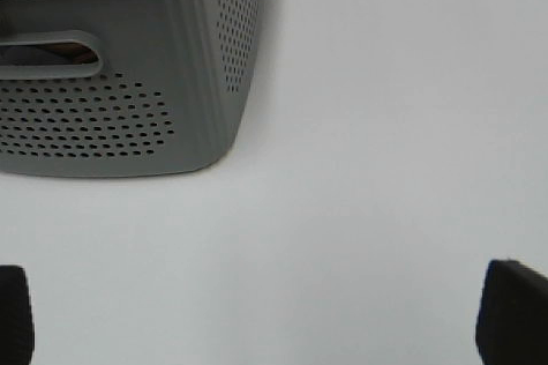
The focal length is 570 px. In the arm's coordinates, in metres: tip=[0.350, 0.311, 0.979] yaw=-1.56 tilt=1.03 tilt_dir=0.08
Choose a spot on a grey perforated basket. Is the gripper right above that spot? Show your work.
Grey perforated basket: at (118, 111)
Going straight down, the gripper lands: below the picture
Error right in the picture ~ -0.112 m
Error up in the picture ~ 0.217 m
Picture right, in the arm's axes = (cos(yaw), sin(yaw)) = (cos(-1.56), sin(-1.56)) = (0.011, -1.000)
Picture up, in the arm's axes = (-sin(yaw), cos(yaw)) = (1.000, 0.011)
Move = error right * picture right + error up * picture up = -0.112 * (0.011, -1.000) + 0.217 * (1.000, 0.011) = (0.216, 0.114) m
Target = tip + move = (0.350, 0.311) + (0.216, 0.114) = (0.566, 0.425) m
Distance to move = sqrt(0.216**2 + 0.114**2) = 0.244 m
Lined up (within 0.02 m)? 0.244 >= 0.02, so no
